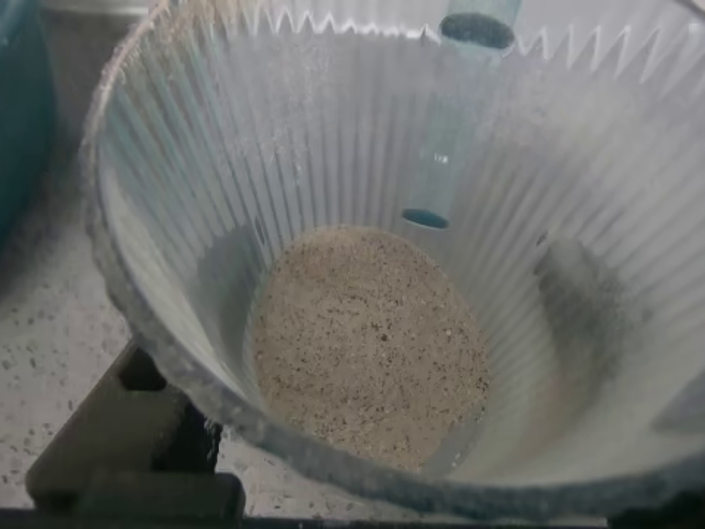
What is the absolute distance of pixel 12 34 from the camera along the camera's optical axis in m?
0.160

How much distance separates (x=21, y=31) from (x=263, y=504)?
187 mm

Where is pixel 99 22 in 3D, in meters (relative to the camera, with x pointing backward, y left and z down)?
(-0.280, 0.149, -0.142)

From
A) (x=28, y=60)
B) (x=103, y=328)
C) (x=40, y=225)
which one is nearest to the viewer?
(x=28, y=60)

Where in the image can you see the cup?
(479, 175)

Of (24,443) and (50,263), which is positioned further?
(50,263)

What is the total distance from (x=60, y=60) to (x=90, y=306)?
15.3cm

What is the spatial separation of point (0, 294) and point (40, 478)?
0.181m

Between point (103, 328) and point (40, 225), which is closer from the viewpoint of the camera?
point (103, 328)

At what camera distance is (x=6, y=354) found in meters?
0.195

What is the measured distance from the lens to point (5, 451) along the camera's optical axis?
17.9 centimetres

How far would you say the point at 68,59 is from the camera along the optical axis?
0.266 meters

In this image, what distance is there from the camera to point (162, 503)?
61 millimetres

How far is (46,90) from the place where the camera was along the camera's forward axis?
196mm

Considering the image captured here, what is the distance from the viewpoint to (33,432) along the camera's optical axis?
0.598 feet

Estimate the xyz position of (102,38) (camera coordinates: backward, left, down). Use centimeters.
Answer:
(-27.4, 14.4, -12.9)

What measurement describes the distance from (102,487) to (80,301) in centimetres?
16.7

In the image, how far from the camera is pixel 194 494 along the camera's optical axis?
62 mm
